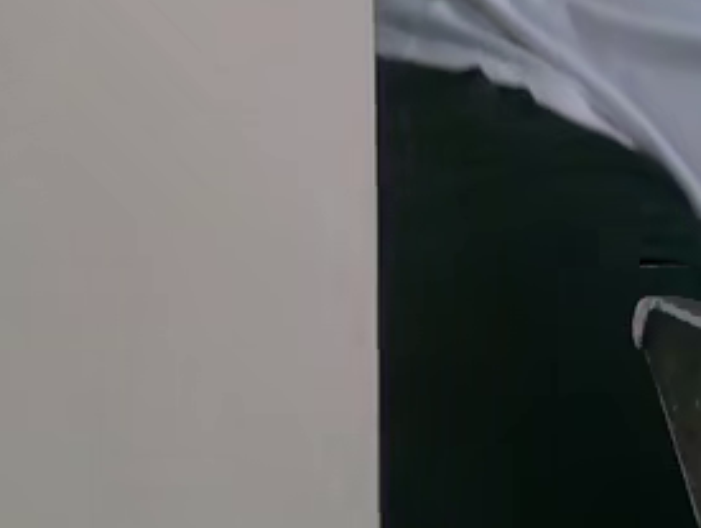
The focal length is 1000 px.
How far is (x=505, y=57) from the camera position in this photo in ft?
1.96

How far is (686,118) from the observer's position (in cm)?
61.2

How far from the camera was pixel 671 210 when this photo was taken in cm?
57.3

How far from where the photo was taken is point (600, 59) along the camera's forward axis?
1.997ft
